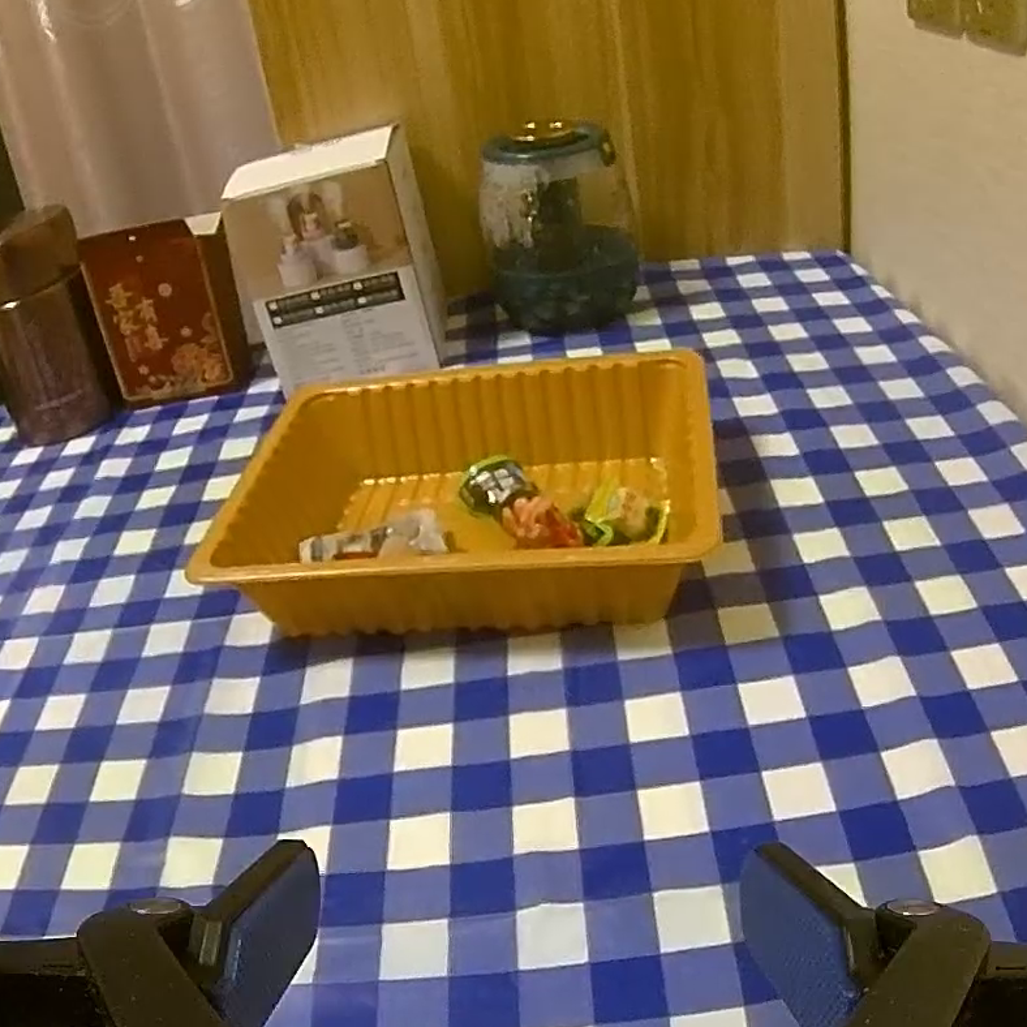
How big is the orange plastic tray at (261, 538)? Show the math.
Actual span: about 27.3 cm
Edges: (211, 525), (717, 482)
Span in pixels = sqrt((717 - 211)^2 + (525 - 482)^2) = 508 px
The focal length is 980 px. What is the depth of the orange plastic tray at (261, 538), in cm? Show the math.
Depth = focal length * actual span / span in pixels = 980 * 27.3 / 508 = 52.7 cm
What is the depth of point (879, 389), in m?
0.648
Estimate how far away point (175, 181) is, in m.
1.545
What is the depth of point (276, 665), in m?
0.522
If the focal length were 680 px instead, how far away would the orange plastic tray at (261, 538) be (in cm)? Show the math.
Depth = focal length * actual span / span in pixels = 680 * 27.3 / 508 = 36.5 cm
